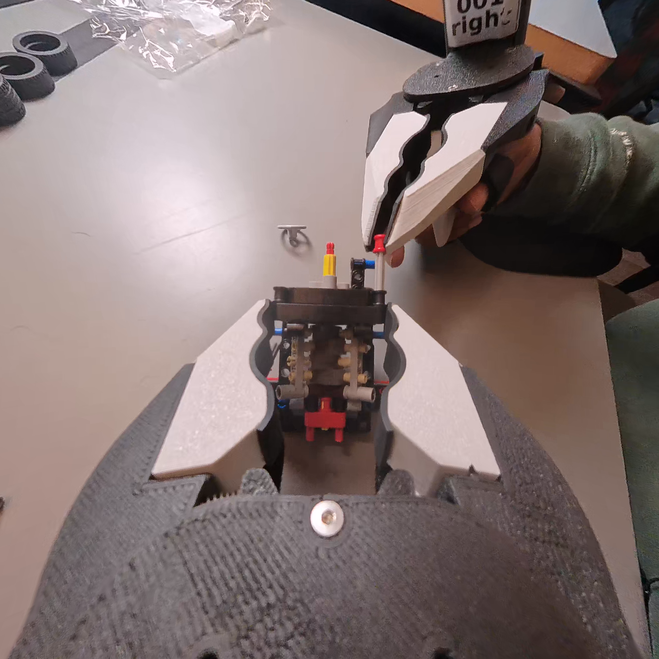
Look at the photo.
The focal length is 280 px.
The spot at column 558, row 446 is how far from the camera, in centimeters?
20.4 cm.
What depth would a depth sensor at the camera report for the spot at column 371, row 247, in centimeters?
13.9 cm.
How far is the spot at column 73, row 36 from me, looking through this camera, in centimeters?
29.1 cm.
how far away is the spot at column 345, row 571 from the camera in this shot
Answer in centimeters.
4.4 cm.
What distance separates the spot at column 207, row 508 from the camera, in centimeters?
5.1 cm.
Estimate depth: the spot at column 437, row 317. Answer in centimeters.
23.2 cm.
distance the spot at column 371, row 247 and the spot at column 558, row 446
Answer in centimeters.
20.6 cm.
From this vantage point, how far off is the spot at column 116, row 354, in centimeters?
17.4 cm.
